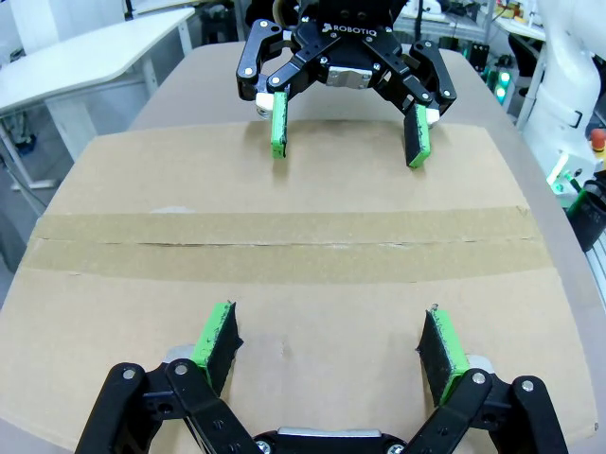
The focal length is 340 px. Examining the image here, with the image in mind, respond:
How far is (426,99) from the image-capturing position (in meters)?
0.209

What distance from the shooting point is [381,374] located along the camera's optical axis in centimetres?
13.8

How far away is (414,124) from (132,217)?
0.195 m

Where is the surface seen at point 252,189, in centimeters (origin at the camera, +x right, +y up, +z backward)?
(-3.2, 2.6, -21.1)

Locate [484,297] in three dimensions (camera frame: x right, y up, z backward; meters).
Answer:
(0.092, -0.033, -0.156)

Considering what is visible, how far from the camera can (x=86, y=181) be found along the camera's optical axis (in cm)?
22.7

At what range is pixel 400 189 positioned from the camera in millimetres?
209

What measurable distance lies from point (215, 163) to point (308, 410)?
0.559 feet

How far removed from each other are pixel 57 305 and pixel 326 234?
16.2 cm

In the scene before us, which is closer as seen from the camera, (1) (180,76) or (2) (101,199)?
(2) (101,199)

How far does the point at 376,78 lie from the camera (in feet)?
0.746

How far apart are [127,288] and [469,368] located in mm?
166

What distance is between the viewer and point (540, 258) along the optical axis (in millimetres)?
168

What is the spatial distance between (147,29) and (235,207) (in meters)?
1.053

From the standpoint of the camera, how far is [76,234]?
0.640ft

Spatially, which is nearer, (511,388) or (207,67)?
(511,388)

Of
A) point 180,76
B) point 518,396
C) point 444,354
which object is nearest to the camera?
point 518,396

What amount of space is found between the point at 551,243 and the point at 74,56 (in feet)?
4.277

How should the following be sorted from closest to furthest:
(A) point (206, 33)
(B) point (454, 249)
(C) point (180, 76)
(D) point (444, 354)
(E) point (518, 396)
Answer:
(E) point (518, 396) < (D) point (444, 354) < (B) point (454, 249) < (C) point (180, 76) < (A) point (206, 33)

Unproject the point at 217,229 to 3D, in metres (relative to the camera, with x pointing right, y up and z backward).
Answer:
(-0.049, 0.001, -0.191)

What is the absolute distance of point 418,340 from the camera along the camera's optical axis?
0.147 metres

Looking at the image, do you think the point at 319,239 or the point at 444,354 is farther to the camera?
the point at 319,239

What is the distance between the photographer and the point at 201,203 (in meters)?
0.205
